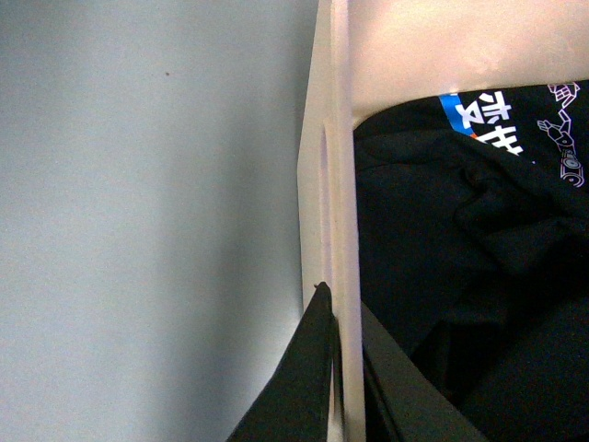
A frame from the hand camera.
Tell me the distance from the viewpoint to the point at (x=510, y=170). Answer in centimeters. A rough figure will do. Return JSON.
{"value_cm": 24}
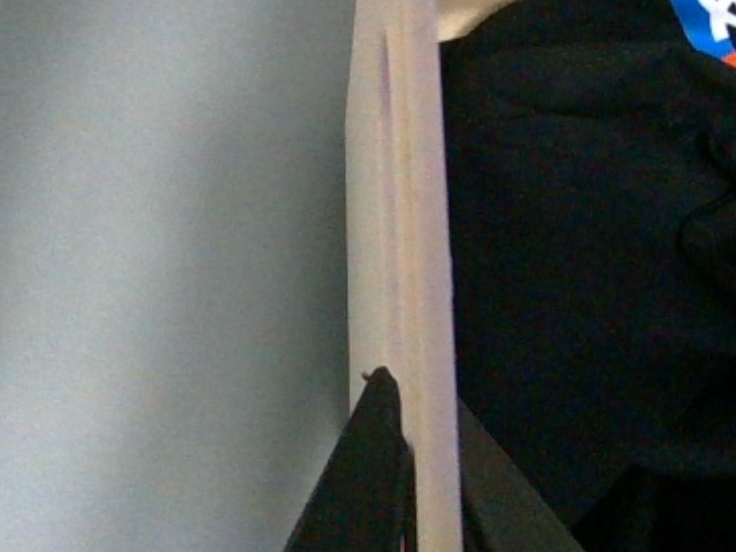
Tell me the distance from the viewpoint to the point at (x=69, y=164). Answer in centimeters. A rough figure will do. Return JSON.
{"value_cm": 28}
